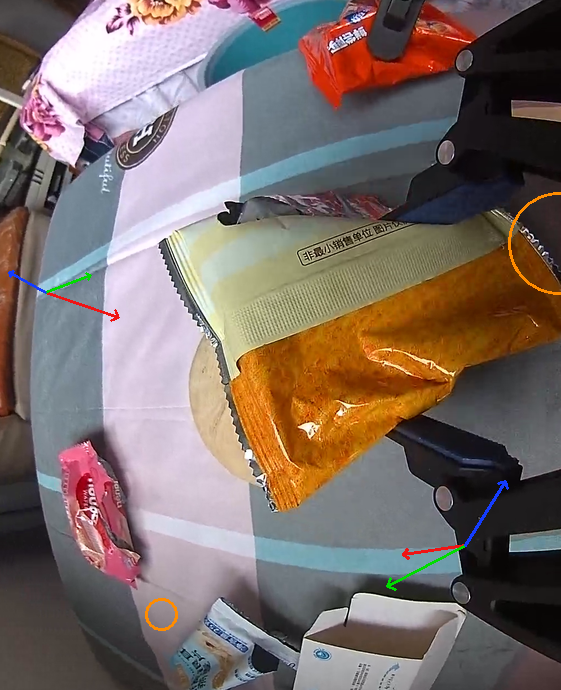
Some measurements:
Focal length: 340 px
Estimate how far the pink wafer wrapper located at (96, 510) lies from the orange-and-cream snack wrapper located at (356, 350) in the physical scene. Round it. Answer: 0.23 m.
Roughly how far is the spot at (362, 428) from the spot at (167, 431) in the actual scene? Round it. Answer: 0.14 m.
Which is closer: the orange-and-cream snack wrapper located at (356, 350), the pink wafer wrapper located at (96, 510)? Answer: The orange-and-cream snack wrapper.
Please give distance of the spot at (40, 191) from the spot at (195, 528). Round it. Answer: 1.45 m.
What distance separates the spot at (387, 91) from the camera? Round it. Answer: 0.15 m.
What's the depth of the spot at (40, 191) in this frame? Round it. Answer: 1.02 m.
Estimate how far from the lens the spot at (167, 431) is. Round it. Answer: 0.20 m.
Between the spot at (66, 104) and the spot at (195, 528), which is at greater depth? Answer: The spot at (66, 104).
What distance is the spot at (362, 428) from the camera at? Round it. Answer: 0.10 m.
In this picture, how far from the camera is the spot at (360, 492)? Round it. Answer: 0.14 m.
